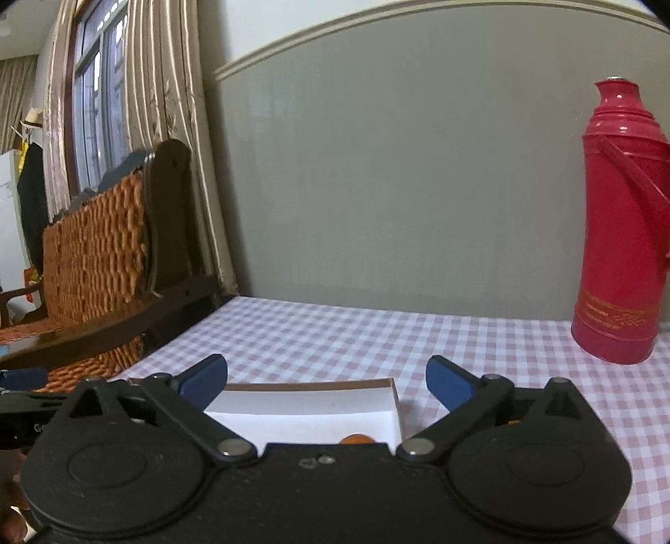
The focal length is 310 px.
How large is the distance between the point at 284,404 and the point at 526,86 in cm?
56.2

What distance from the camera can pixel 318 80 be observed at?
50.1cm

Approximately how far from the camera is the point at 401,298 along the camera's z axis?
1.867 ft

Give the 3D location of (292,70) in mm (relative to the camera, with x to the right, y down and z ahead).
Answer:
(-68, -425, 517)

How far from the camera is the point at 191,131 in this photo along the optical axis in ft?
2.047

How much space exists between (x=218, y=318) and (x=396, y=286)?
360mm

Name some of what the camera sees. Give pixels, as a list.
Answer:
- orange fruit (356, 439)

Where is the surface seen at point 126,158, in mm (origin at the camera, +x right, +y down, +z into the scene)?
(-574, -356, 707)

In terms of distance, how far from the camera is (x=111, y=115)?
1.106m

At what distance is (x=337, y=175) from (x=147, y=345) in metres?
0.537

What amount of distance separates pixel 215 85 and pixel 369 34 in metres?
0.400

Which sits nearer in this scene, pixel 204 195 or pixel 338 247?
pixel 338 247

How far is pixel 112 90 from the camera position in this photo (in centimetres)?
107.0

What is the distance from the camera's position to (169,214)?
628 millimetres

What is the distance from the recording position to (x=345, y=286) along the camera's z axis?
621 mm

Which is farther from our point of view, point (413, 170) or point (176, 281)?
point (176, 281)

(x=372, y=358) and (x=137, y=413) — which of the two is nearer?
(x=137, y=413)

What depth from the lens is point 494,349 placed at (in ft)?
1.246
